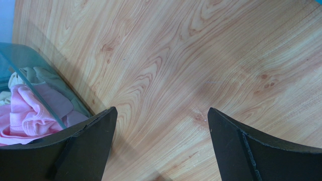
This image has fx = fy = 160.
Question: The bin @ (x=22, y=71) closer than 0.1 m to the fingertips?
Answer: no

